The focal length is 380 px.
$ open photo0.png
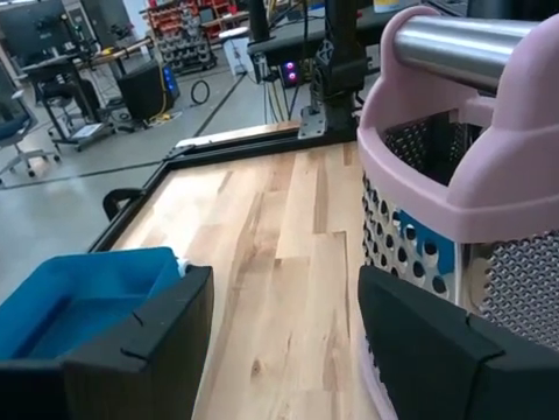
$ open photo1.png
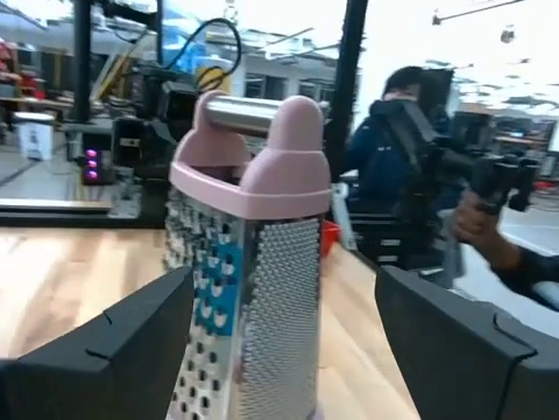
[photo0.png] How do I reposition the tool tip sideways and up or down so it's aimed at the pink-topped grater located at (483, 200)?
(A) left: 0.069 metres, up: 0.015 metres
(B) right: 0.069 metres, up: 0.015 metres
(B)
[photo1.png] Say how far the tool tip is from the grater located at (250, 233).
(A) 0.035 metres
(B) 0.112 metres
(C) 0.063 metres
(B)
